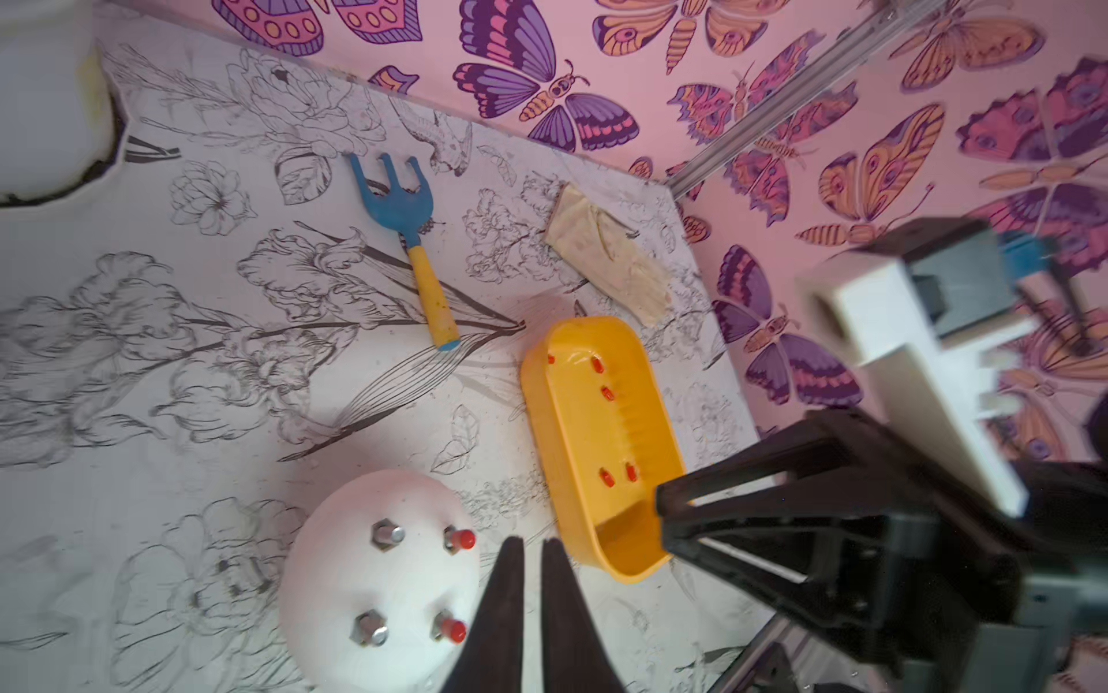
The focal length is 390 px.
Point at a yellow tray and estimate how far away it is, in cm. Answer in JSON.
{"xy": [594, 434], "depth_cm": 47.0}
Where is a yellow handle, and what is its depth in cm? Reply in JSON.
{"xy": [436, 309], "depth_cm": 38.0}
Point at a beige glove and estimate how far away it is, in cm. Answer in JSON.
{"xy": [586, 237], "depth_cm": 58.6}
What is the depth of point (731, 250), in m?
0.785
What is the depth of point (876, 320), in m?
0.126
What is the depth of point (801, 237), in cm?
68.7
